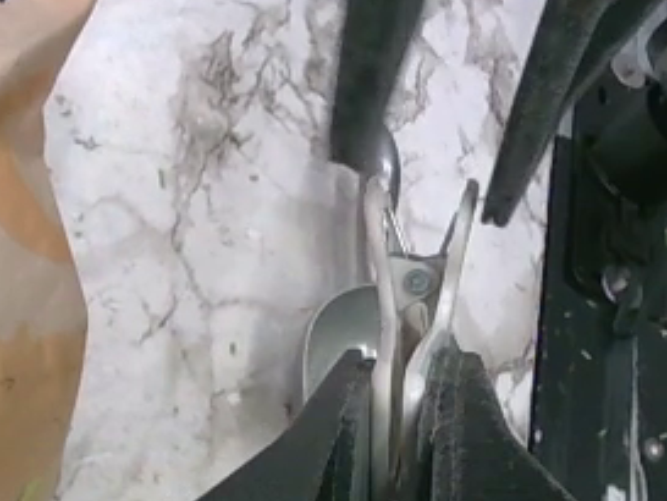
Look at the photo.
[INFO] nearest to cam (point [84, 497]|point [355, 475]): point [355, 475]
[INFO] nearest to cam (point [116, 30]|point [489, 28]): point [116, 30]
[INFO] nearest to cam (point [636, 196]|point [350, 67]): point [350, 67]
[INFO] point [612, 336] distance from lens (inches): 21
